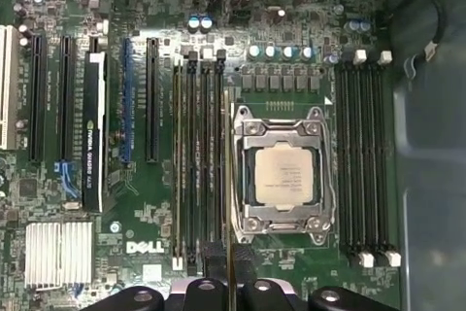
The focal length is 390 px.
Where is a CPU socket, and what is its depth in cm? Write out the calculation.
Position in the image: (282, 187)
Edge pixels: (282, 233), (284, 120)
Size in the image = √((284 − 282)² + (233 − 120)²) = 113 px
Actual size ≈ 8.2 cm
Distance = focal length × actual size ÷ size in the image = 390 × 8.2 ÷ 113 = 28.3 cm
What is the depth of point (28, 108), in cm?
27.3
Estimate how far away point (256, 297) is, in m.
0.108
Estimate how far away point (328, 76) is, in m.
0.297
